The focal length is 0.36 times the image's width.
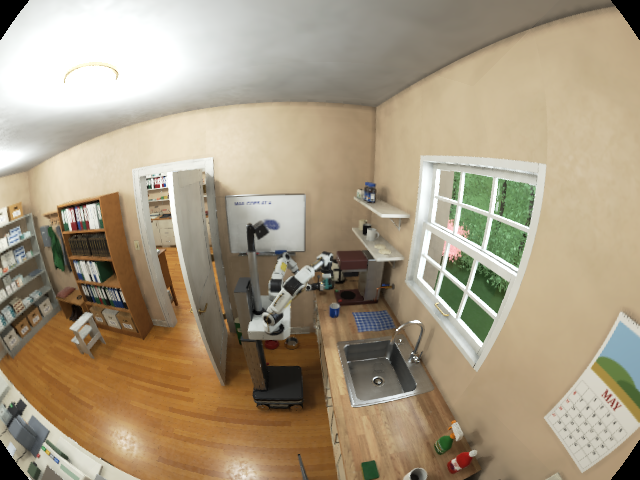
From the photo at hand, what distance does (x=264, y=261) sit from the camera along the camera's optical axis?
7.852 ft

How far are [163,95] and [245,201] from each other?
4.201 ft

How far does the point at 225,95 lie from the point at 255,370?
2258 millimetres

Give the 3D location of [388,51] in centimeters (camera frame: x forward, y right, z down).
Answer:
(82.3, 34.2, -94.1)

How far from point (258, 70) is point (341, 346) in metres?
1.871

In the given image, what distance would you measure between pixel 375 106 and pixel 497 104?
156.6 cm

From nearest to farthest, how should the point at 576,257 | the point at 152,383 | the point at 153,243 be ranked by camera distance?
1. the point at 576,257
2. the point at 152,383
3. the point at 153,243

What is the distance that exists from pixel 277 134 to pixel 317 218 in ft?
3.048

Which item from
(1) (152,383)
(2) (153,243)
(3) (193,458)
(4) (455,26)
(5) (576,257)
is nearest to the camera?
(5) (576,257)

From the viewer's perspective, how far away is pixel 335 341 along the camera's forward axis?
1.462 meters

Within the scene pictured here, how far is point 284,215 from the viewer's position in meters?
2.238

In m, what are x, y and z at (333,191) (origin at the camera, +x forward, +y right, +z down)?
(2.221, 0.134, -0.482)

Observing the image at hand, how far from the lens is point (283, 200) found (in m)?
2.187

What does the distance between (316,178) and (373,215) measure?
0.690m

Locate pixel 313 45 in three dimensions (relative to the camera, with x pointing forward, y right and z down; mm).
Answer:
(822, -32, -948)

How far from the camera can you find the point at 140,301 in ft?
7.532

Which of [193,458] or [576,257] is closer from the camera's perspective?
[576,257]

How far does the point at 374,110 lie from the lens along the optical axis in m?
1.979

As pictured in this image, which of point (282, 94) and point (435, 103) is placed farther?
point (282, 94)

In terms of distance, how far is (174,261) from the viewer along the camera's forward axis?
4.594 meters

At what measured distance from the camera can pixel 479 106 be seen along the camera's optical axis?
703mm

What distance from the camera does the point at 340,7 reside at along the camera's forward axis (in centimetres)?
50.7

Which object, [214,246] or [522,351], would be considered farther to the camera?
[214,246]
